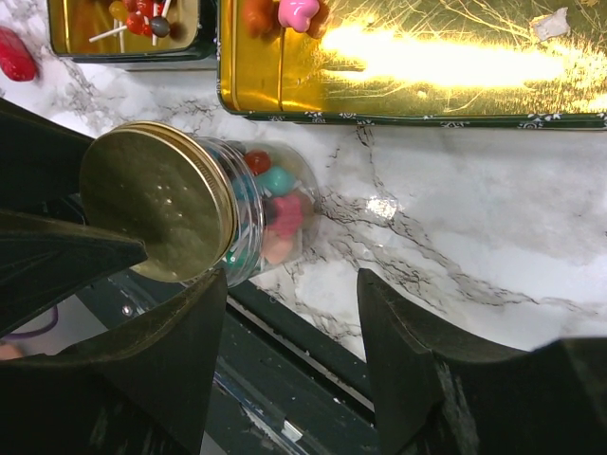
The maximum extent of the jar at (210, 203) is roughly 128 millimetres.
